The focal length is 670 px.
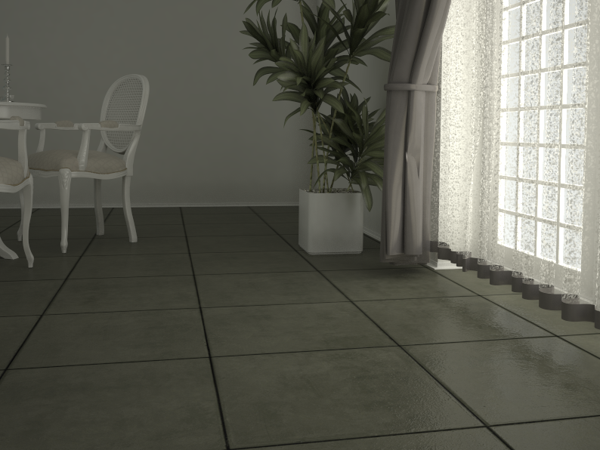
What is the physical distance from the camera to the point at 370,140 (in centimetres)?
372

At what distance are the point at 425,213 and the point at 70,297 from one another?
168 cm

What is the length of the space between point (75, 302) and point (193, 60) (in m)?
3.71

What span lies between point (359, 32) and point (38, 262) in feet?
6.78

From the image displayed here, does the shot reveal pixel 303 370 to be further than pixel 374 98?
No

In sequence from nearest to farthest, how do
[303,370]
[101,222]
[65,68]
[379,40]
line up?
[303,370], [379,40], [101,222], [65,68]

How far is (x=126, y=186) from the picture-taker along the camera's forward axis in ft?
13.6

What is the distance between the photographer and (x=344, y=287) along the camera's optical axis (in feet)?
10.1

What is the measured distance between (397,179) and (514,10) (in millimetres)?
985

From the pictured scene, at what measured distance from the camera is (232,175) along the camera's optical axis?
6.23m

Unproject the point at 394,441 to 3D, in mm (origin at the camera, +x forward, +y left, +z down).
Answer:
(1577, -217, 489)

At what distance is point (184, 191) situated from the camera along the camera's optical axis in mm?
6164

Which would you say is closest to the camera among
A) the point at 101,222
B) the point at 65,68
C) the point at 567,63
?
the point at 567,63

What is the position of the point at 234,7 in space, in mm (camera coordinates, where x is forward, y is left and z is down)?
(6013, 608, -2004)

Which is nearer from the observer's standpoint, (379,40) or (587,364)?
(587,364)

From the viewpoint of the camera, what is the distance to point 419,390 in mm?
1871

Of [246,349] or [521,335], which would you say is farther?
[521,335]

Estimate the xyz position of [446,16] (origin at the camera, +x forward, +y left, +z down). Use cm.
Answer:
(293, -66, -94)

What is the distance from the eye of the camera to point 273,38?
149 inches

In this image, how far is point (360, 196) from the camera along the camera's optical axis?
3.86m

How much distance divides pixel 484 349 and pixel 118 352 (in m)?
1.17

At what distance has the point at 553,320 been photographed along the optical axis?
8.40 ft

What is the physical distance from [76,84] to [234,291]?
3669mm
